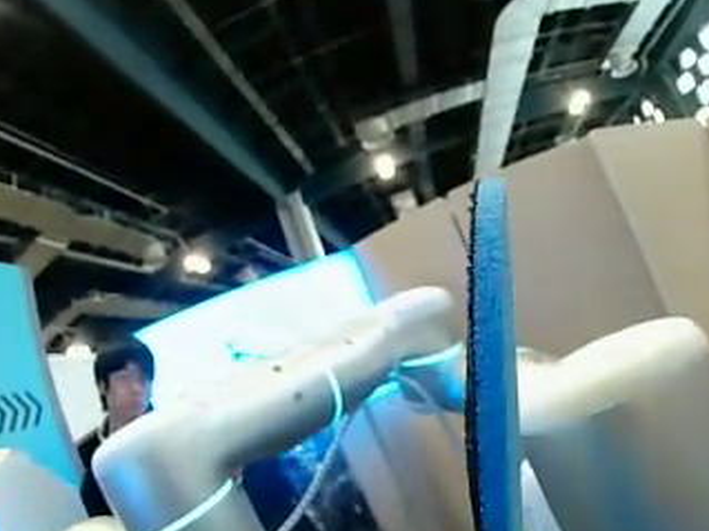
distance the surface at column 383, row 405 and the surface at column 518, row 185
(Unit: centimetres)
~113.4 centimetres
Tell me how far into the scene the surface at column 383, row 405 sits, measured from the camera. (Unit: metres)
~2.025 metres
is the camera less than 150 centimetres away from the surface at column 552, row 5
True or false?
false
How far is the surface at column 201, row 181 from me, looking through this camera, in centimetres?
~562.8 centimetres
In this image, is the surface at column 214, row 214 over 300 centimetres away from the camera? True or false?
true
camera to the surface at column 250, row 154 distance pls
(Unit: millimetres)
~5336 millimetres
